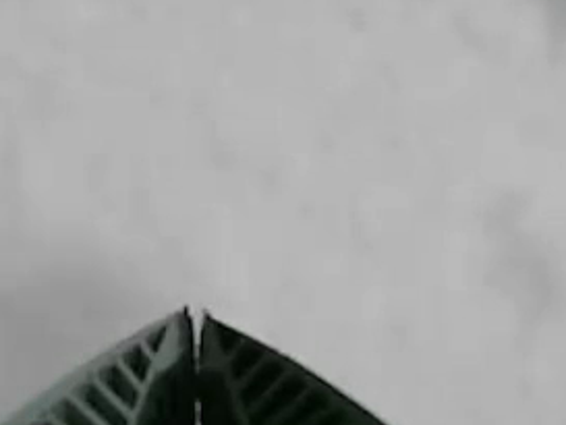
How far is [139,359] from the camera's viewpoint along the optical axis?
0.12 metres

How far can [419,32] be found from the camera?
18.7 centimetres

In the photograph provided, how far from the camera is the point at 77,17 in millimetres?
183

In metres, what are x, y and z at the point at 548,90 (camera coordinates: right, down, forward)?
(0.053, -0.024, 0.188)

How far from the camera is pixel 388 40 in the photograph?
0.613ft

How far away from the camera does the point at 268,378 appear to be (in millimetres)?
119

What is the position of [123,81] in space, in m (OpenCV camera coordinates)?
(-0.032, -0.026, 0.183)

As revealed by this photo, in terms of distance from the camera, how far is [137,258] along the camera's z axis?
186 mm

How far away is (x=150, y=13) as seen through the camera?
0.18 meters

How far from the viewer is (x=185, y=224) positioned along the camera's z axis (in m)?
0.19

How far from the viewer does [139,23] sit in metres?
0.18
